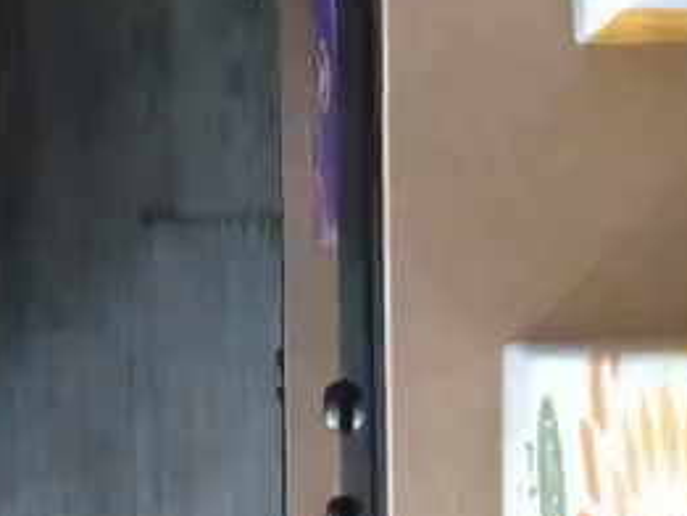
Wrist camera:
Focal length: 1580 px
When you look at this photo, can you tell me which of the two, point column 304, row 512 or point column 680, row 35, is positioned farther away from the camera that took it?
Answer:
point column 304, row 512
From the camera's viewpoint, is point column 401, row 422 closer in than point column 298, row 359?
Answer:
yes
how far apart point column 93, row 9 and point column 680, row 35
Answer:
77.0 cm
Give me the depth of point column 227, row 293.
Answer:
96.3 cm
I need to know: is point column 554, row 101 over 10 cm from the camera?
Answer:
yes
